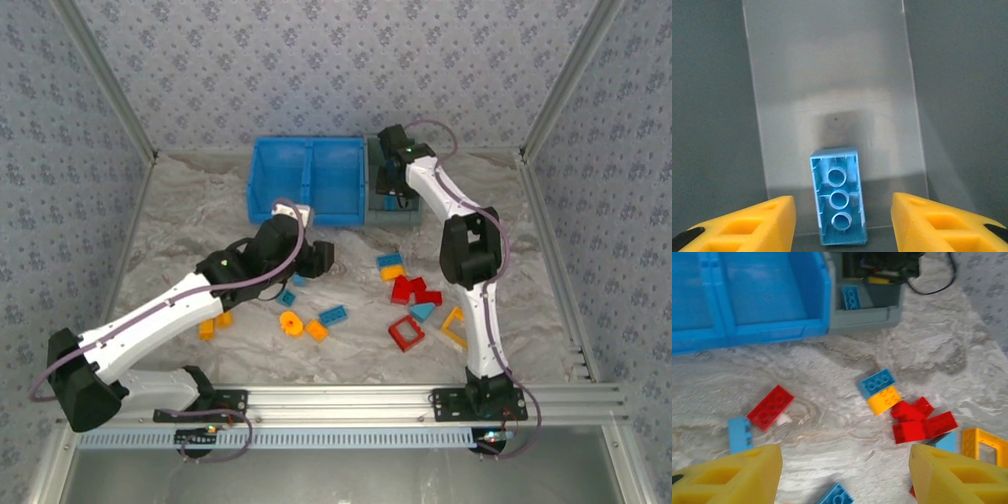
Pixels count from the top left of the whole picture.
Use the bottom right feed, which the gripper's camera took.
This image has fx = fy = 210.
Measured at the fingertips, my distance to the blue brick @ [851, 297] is 377 mm.
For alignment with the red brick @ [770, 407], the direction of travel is left.
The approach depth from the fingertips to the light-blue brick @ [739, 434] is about 132 mm.
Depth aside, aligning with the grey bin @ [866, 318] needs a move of 38 mm to the right and 10 mm up.
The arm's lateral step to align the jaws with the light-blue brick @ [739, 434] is 133 mm to the left.
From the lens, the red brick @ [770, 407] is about 293 mm away.
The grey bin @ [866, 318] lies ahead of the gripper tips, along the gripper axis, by 313 mm.
